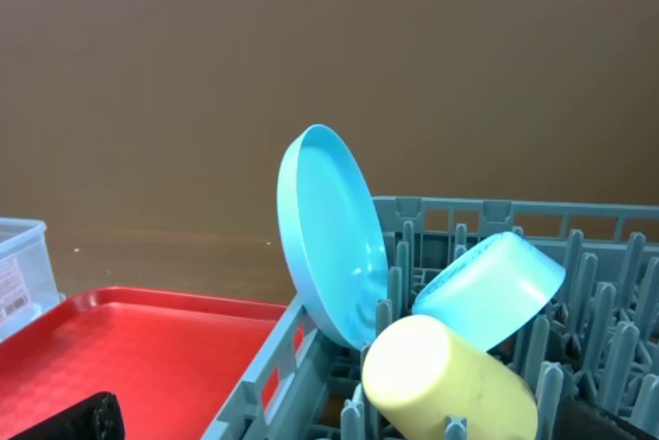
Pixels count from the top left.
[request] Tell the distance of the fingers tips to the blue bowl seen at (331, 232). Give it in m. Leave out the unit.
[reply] 0.316
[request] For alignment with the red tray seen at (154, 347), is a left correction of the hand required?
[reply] yes
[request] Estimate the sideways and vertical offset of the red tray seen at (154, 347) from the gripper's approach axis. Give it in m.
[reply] left 0.182; down 0.199
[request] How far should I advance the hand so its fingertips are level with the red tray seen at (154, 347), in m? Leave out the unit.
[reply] 0.289
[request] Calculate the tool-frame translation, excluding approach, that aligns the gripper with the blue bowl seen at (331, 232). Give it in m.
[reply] left 0.008; down 0.083
